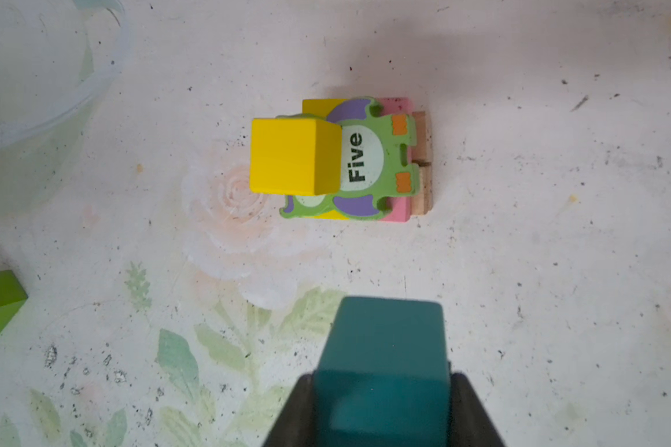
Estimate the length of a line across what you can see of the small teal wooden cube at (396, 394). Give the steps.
Real size ≈ 2.9 cm
Endpoints: (315, 390), (449, 398)
Size in the image = sqrt((449 - 315)^2 + (398 - 390)^2) = 134 px
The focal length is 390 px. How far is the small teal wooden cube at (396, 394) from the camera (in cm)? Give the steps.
Depth = focal length * real size / size in the image = 390 * 2.9 / 134 = 8.4 cm
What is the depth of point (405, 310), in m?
0.106
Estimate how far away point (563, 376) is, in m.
0.222
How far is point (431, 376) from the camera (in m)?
0.084
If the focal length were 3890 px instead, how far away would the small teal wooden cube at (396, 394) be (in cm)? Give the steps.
Depth = focal length * real size / size in the image = 3890 * 2.9 / 134 = 84.2 cm
